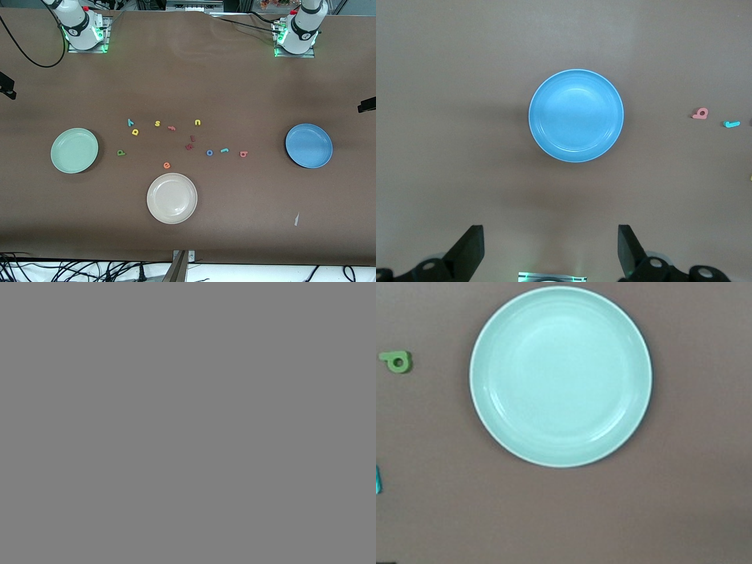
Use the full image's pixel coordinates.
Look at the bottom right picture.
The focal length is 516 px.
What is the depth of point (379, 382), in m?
0.590
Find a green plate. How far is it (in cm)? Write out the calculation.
Position in the image: (562, 376)
Opposite edges: (470, 376), (653, 376)
Apparent size = 653 - 470 = 183 px
Actual size ≈ 20.1 cm
Depth = focal length × actual size / apparent size = 516 × 20.1 / 183 = 56.7 cm
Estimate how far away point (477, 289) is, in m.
0.577
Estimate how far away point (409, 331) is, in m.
0.583
